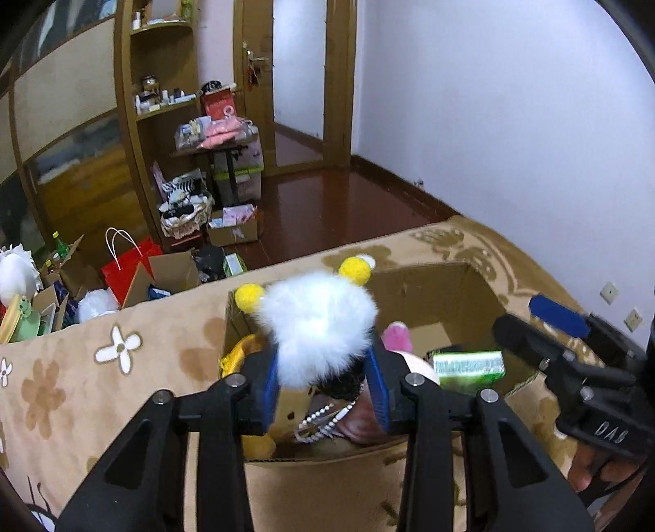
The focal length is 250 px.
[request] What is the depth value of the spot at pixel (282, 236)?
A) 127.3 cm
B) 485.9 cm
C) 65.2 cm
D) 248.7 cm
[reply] A
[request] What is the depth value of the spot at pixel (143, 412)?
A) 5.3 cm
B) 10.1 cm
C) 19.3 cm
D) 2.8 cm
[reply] A
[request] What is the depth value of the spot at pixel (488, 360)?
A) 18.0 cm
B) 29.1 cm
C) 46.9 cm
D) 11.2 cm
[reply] A
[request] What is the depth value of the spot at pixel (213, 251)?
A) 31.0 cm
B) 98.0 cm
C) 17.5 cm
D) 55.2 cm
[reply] B
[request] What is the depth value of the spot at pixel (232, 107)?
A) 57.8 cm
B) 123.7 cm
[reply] B
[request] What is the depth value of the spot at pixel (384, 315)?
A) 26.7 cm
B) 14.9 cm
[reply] A
